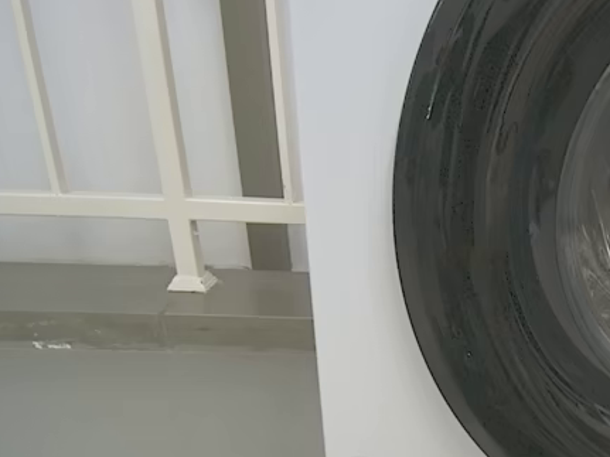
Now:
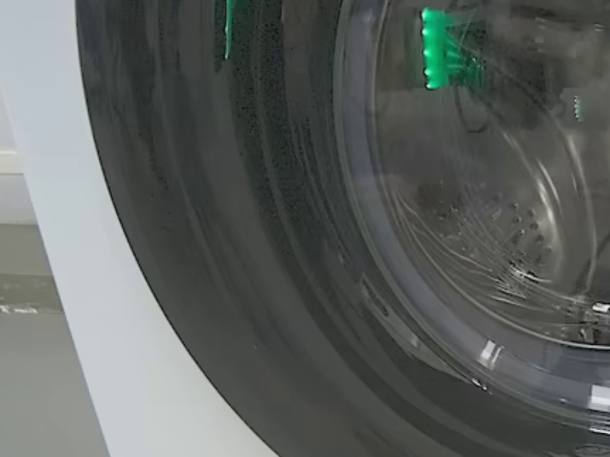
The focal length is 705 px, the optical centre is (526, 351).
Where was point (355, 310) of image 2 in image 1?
[554, 336]
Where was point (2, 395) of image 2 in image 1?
[56, 428]
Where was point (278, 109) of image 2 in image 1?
[525, 187]
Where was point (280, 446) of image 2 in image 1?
[490, 444]
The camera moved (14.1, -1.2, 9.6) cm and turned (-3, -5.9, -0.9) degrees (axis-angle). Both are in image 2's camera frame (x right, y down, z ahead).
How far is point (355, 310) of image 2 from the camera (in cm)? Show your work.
Same point in image 1: (554, 336)
Lens distortion: small
With the camera's turn undone = (554, 336) rotated by (3, 5.9, 0.9) degrees = (628, 300)
Parallax in x = 628 - 355 = 273 px
Pixels from centre = 628 - 526 = 102 px
Depth = (focal length · move right - pixels from centre · move ahead) / parallax = (705 · 14.1 - 102 · 9.6) / 273 = (9940.5 - 979.2) / 273 = 8961.3 / 273 = 32.8 cm
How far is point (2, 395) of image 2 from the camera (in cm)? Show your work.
Same point in image 1: (56, 428)
Lens distortion: too large to triangulate
Depth by eye ≈ 86.2 cm
